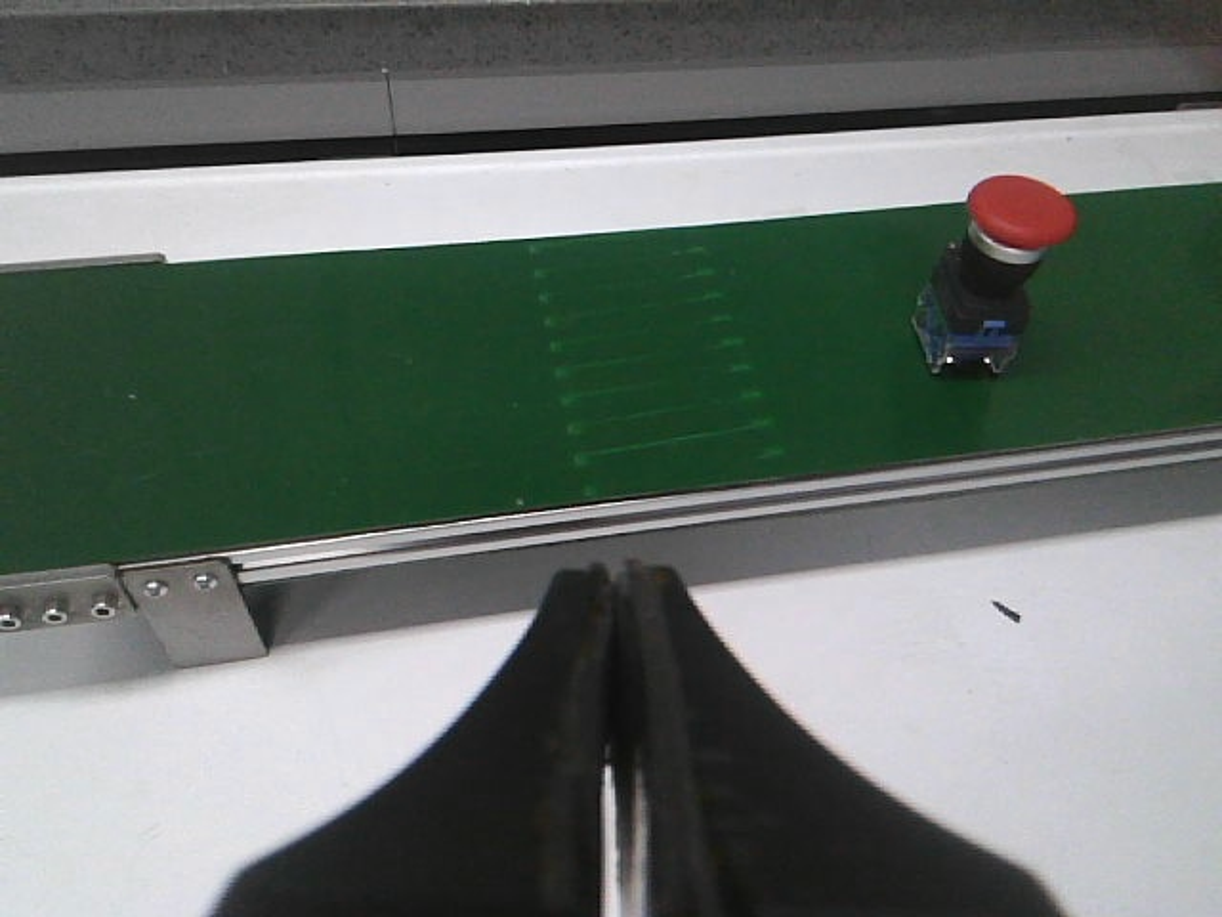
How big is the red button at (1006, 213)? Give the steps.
Real size: about 3.5 cm
Edge pixels: (970, 213), (1075, 213)
Size in pixels = 1075 - 970 = 105 px
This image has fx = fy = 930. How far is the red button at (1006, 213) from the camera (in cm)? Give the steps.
Distance from the camera = focal length * real size / size in pixels = 930 * 3.5 / 105 = 31.0 cm
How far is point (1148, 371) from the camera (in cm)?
39.2
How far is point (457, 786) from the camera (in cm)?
6.9
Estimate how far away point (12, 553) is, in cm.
30.7
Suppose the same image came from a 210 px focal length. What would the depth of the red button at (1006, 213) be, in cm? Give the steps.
Distance from the camera = focal length * real size / size in pixels = 210 * 3.5 / 105 = 7.0 cm
